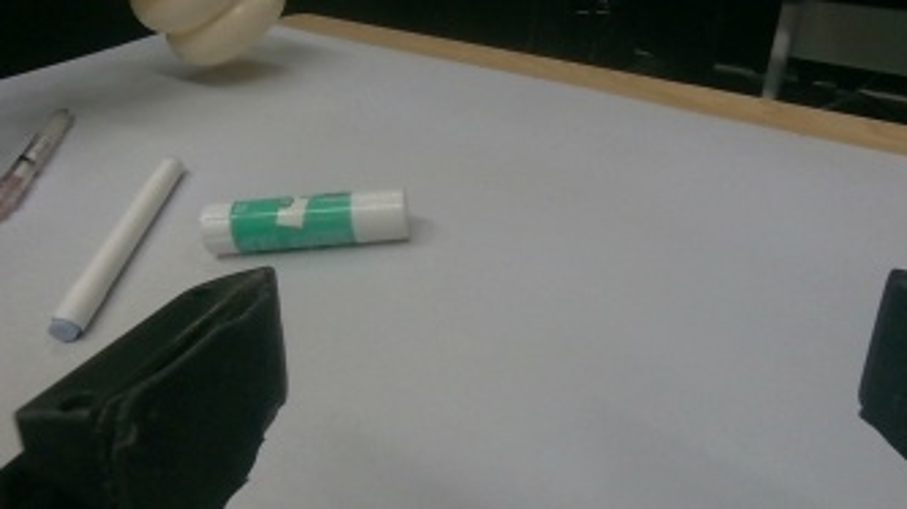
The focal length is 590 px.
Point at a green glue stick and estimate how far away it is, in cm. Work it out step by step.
Location: (336, 219)
Endpoints: (203, 230), (404, 213)
Apparent size = sqrt((404 - 203)^2 + (230 - 213)^2) = 202 px
True size: about 9.4 cm
Distance from the camera = focal length * true size / apparent size = 590 * 9.4 / 202 = 27.5 cm
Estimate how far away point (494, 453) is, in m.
0.20
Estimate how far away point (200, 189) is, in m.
0.34
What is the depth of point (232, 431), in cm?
7.2
